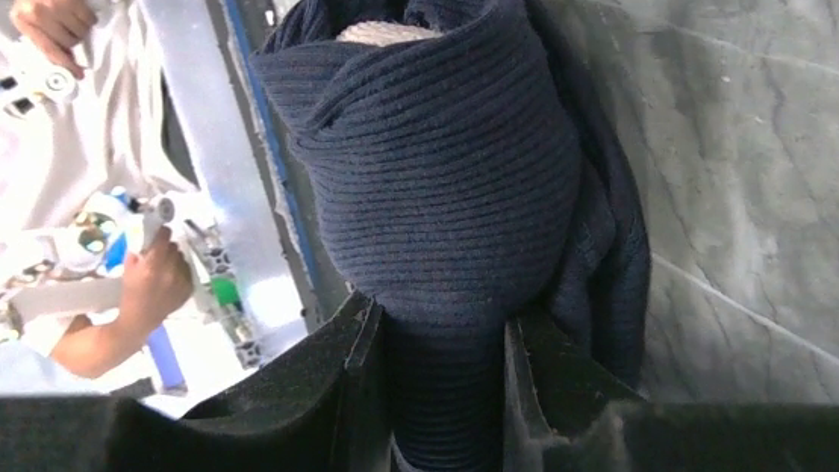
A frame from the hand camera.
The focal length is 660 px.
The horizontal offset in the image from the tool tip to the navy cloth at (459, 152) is 0.3 cm to the right.
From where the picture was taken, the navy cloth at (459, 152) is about 9.7 cm away.
